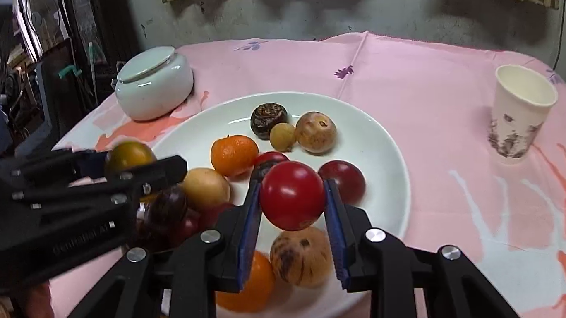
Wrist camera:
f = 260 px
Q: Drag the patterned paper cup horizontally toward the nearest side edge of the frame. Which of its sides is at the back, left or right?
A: left
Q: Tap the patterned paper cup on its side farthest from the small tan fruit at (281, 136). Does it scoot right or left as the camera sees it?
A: left
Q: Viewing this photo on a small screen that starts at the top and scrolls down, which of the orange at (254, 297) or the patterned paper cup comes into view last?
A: the orange
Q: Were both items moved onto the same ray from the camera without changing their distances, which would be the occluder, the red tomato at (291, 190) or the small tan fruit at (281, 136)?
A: the red tomato
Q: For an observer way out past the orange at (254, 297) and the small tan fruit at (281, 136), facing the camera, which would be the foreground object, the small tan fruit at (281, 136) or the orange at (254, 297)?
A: the small tan fruit
